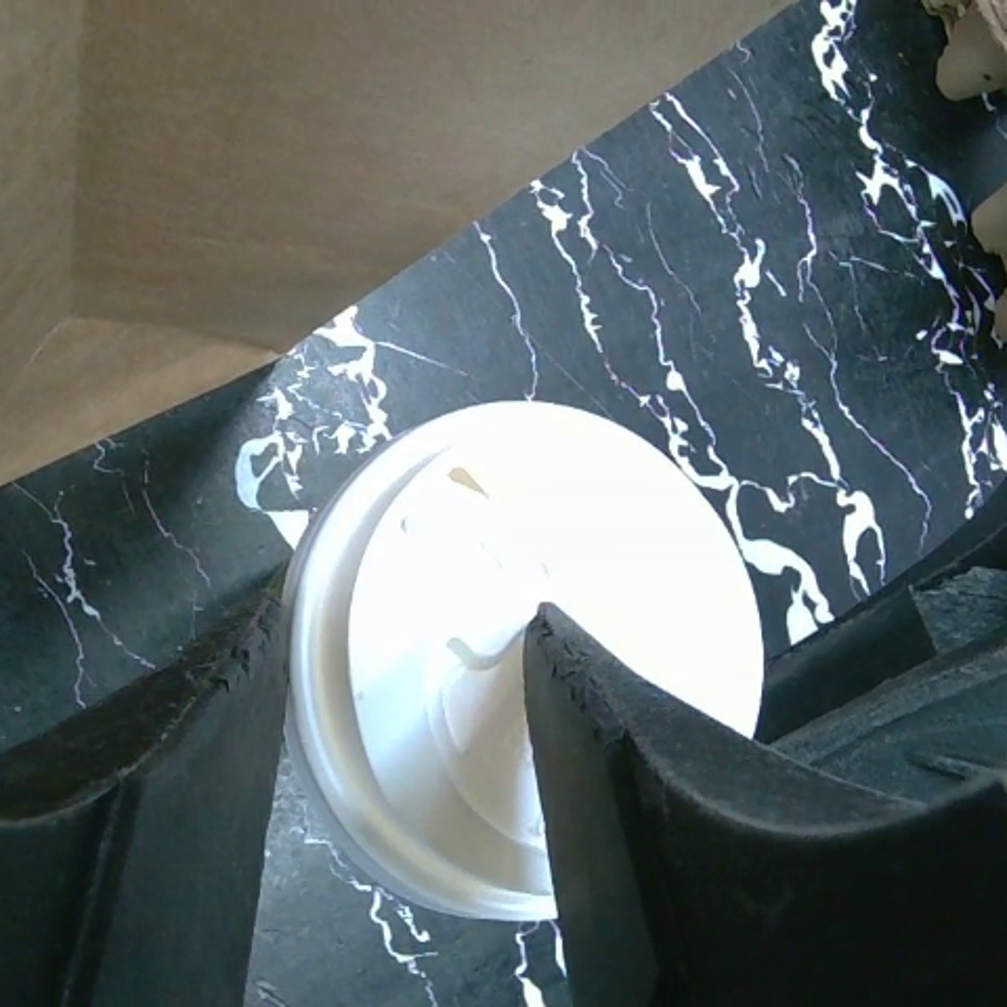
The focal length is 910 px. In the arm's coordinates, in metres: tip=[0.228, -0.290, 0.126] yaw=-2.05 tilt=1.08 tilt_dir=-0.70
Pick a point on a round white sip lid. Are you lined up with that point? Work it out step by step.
Round white sip lid: pixel (517, 508)
Where the gripper would land if it went straight down: (403, 619)
Gap right in the picture ≈ 0.018 m
Gap up in the picture ≈ 0.018 m
Picture right, in the arm's axes = (cos(yaw), sin(yaw)) = (cos(-2.05), sin(-2.05)) = (-0.461, -0.887)
Picture up, in the arm's axes = (-sin(yaw), cos(yaw)) = (0.887, -0.461)
Move = gap right × picture right + gap up × picture up = 0.018 × (-0.461, -0.887) + 0.018 × (0.887, -0.461) = (0.008, -0.024) m
Target = tip + move = (0.228, -0.290) + (0.008, -0.024) = (0.236, -0.314) m
Length of the move = √(0.008² + (-0.024)²) = 0.025 m
Lined up (within 0.02 m)? 0.025 ≥ 0.02, so no
